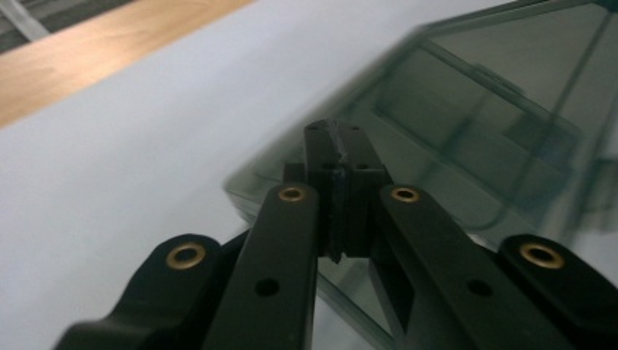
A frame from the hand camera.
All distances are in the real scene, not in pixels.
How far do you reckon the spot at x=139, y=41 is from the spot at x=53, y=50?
69 mm
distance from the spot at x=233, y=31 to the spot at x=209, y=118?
105 mm
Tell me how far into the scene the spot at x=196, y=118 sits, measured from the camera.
230 mm
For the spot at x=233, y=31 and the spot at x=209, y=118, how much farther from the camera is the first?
54 mm
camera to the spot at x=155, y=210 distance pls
192 mm
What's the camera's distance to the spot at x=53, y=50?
271 mm
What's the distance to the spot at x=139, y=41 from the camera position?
291 mm
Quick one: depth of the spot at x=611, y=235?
220 mm
